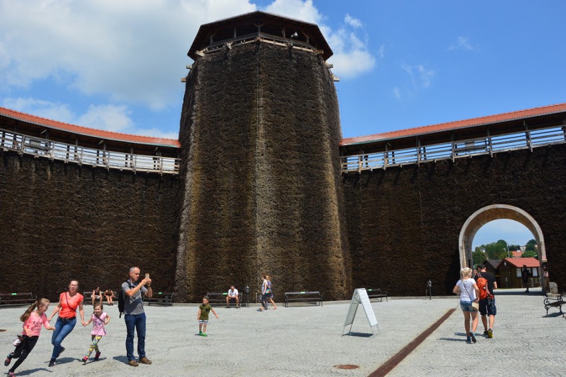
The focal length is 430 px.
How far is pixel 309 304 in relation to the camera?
23094 millimetres

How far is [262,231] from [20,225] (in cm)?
1273

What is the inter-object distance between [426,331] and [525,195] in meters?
16.7

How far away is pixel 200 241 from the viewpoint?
2517cm

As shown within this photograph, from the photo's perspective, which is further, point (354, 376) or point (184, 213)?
point (184, 213)

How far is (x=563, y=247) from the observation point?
73.9 ft

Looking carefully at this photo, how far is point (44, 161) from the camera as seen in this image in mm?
24109

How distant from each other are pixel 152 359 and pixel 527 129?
24.1 m

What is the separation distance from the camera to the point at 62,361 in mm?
7961

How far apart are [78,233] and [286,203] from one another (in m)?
12.1

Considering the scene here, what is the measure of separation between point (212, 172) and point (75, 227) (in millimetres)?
8434

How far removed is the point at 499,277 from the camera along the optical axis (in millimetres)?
53125

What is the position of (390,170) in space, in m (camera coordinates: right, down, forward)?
(6.98, -1.16, 27.78)

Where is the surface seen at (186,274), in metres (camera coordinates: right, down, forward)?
(-5.58, 4.98, 24.78)

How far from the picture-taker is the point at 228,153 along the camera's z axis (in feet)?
86.3

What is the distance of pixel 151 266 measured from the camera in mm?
26672

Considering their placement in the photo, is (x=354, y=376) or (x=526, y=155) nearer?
(x=354, y=376)

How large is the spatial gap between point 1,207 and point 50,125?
5337 millimetres

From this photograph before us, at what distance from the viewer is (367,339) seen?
389 inches

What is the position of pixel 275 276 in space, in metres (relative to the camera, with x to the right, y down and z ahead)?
(-0.42, 4.90, 23.80)

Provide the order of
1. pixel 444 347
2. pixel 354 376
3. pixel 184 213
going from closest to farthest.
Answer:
pixel 354 376 < pixel 444 347 < pixel 184 213

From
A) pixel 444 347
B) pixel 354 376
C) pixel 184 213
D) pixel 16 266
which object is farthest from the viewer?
pixel 184 213

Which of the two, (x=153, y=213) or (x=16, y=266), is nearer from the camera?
(x=16, y=266)
